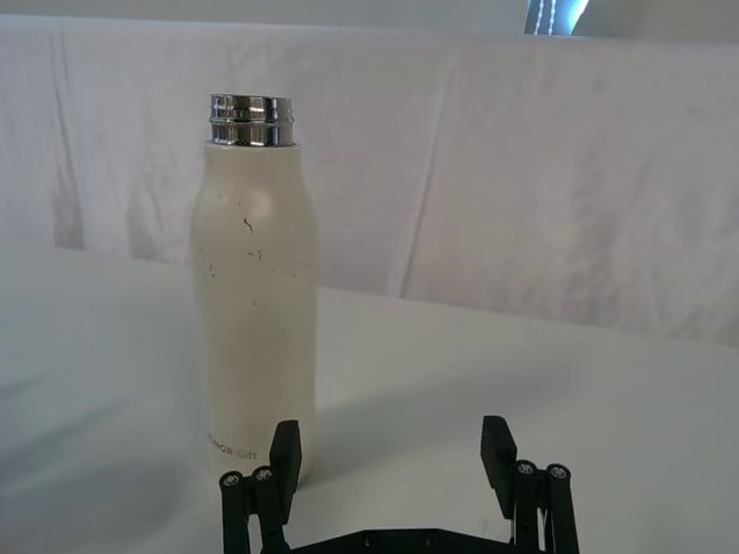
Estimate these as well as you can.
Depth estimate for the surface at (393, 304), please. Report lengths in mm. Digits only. 556
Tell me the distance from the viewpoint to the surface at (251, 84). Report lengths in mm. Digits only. 584
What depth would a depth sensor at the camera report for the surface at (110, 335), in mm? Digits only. 445
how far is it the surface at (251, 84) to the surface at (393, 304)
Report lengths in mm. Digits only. 333
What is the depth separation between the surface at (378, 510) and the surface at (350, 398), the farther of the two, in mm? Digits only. 103
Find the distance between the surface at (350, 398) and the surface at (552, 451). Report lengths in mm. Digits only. 157
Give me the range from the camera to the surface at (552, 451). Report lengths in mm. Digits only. 324
